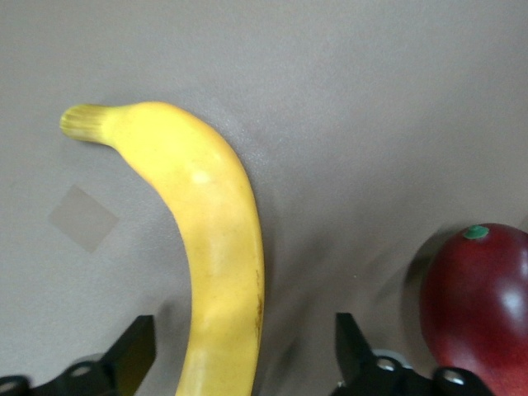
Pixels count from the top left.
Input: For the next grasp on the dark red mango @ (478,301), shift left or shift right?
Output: right
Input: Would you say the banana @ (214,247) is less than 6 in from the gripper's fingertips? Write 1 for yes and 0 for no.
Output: 1
